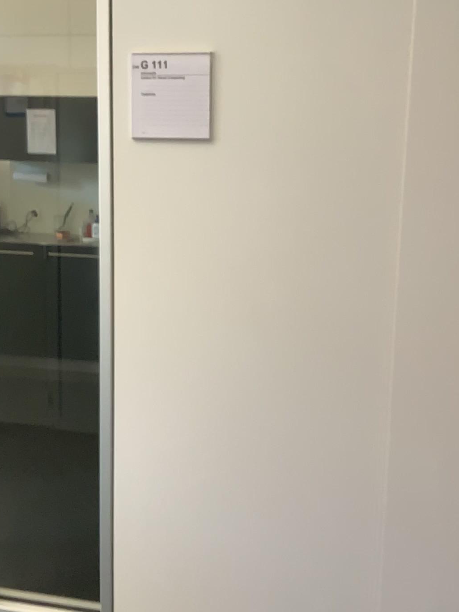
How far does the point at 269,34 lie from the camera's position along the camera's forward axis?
68.6 inches

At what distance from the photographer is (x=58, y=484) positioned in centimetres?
329

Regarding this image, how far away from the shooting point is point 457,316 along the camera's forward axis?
1.76 metres

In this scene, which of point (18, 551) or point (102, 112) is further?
point (18, 551)

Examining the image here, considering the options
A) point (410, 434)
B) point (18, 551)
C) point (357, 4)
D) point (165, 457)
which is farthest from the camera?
point (18, 551)

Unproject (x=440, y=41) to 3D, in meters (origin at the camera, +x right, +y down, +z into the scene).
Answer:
(0.49, -0.62, 1.66)

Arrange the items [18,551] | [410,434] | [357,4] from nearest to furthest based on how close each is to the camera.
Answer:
1. [357,4]
2. [410,434]
3. [18,551]

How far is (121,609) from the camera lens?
2.12 m

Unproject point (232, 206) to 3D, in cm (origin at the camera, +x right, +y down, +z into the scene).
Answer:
(1, -26, 184)

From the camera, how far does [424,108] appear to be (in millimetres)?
1691

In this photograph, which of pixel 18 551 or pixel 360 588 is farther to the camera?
pixel 18 551

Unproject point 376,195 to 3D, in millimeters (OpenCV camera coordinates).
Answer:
(362, -270, 1756)

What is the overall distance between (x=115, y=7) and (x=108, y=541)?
145 centimetres

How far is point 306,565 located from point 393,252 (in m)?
0.87

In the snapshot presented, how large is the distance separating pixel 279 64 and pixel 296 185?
30cm

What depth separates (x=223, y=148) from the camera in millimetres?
1822

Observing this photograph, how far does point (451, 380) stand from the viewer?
1.80m

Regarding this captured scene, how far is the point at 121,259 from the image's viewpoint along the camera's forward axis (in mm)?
1929

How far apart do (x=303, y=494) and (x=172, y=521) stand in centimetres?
38

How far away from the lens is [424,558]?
189 cm

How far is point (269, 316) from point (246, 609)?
0.83 metres

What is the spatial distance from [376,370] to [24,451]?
7.65 ft
